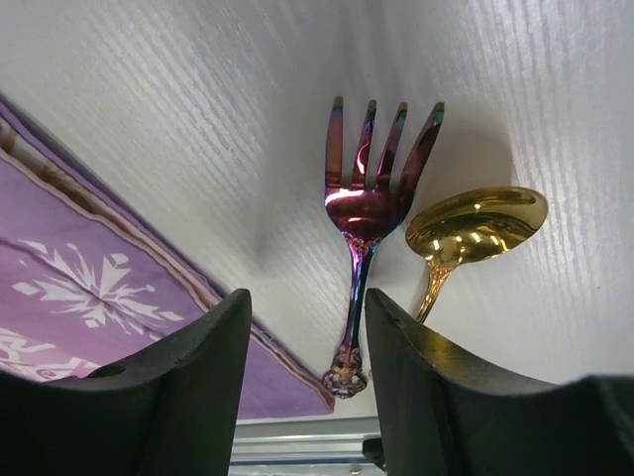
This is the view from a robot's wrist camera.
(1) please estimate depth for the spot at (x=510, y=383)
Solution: 6.5 cm.
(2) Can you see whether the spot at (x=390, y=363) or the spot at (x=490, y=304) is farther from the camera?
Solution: The spot at (x=490, y=304).
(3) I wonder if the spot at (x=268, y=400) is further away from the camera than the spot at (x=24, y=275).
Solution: Yes.
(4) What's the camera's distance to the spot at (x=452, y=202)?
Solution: 9.5 cm.
